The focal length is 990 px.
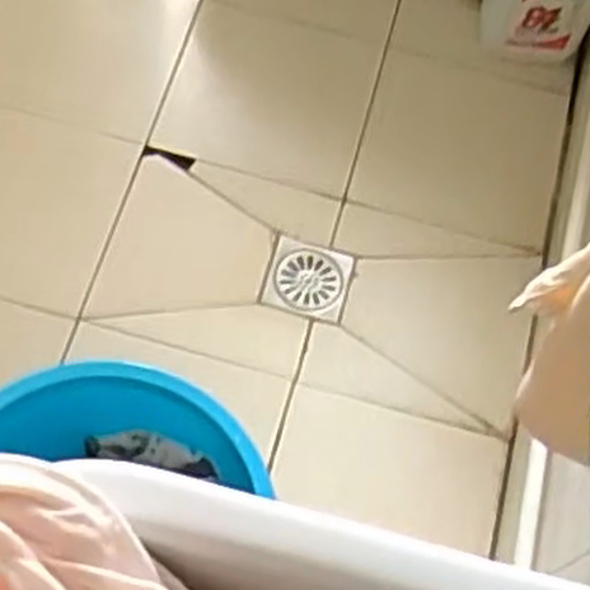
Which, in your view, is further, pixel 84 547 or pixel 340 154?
pixel 340 154

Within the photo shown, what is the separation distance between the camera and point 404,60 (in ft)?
5.234

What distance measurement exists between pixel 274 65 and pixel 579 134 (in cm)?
47.3

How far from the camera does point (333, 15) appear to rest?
5.359 ft

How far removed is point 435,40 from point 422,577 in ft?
4.309

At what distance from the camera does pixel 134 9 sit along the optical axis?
164.4 centimetres

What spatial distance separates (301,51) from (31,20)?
0.465m

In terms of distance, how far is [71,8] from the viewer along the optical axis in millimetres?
1663

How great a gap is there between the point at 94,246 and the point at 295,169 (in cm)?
34.3

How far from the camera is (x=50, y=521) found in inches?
14.97

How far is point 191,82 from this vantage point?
4.931 ft

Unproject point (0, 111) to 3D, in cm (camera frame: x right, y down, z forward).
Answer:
(-42.8, -26.4, 146.5)

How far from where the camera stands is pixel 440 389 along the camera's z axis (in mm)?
1331

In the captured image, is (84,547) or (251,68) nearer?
(84,547)

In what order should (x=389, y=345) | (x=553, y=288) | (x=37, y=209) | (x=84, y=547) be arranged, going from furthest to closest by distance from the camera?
(x=37, y=209), (x=389, y=345), (x=553, y=288), (x=84, y=547)

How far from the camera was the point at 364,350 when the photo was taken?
1344 mm

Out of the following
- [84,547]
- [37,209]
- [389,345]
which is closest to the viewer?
[84,547]

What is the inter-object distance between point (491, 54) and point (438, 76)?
9.5 centimetres

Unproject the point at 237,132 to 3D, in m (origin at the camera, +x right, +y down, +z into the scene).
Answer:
(-0.085, -0.234, 1.474)

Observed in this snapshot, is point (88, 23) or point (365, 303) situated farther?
point (88, 23)

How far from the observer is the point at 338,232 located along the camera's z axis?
1418mm

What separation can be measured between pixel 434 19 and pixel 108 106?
0.556m

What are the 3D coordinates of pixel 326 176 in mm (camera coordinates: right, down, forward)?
(45, -170, 1456)
